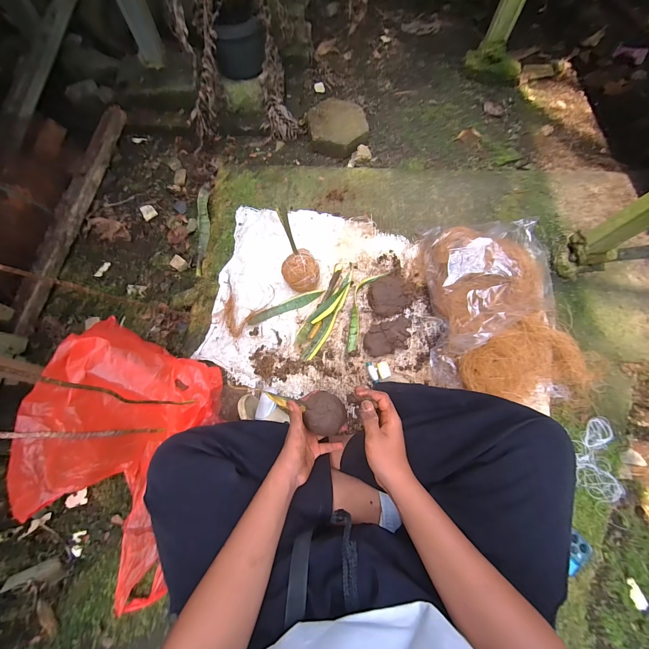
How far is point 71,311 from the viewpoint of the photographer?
2.619ft

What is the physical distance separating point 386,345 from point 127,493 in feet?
2.158

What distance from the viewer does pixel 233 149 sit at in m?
1.030

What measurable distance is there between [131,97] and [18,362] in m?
0.984

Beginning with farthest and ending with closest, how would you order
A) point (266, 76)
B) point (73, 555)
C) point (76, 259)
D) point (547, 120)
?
point (547, 120) > point (266, 76) > point (76, 259) > point (73, 555)

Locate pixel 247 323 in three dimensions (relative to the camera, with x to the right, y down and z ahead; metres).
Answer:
(-0.194, -0.003, 0.744)

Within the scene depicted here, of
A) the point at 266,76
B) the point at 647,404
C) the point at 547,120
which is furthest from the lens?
the point at 547,120

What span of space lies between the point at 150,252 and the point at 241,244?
0.946 ft

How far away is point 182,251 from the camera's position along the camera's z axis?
86.4 centimetres

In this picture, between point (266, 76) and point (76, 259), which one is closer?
point (76, 259)

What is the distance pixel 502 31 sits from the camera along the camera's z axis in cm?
100.6

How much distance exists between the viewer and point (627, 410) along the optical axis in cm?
72.5

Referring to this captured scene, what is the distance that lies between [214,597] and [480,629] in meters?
0.286

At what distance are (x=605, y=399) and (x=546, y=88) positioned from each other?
1154 mm

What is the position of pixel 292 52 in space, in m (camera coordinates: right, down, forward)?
(-0.118, -1.014, 1.106)

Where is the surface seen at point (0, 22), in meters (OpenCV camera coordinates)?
(-1.311, -1.220, 1.203)

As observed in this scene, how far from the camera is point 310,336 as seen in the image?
0.745 meters

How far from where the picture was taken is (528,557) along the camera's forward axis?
15.70 inches

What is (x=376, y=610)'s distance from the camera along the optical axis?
0.353 metres

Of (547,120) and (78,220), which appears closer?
(78,220)

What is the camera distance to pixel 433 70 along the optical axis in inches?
45.39

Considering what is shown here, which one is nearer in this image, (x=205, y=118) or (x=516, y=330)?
(x=516, y=330)

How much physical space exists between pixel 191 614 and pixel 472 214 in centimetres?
104.0
